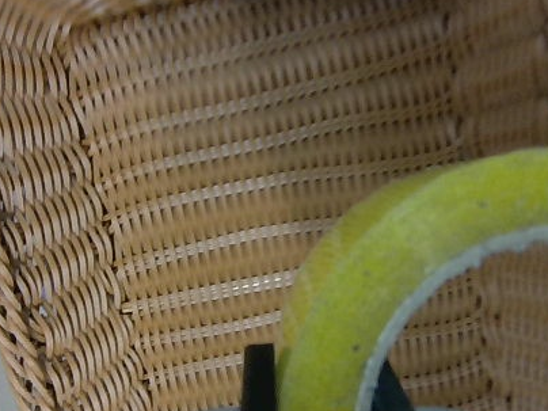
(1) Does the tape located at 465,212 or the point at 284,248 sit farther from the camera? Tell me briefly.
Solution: Looks like the point at 284,248.
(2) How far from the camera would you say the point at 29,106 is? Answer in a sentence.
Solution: It's about 28.3 cm away.
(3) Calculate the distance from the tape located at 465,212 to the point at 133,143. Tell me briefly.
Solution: Straight line: 21.8 cm.
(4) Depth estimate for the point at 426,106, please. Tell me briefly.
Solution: Around 29.6 cm.
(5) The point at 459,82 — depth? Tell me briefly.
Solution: Roughly 28.8 cm from the viewpoint.
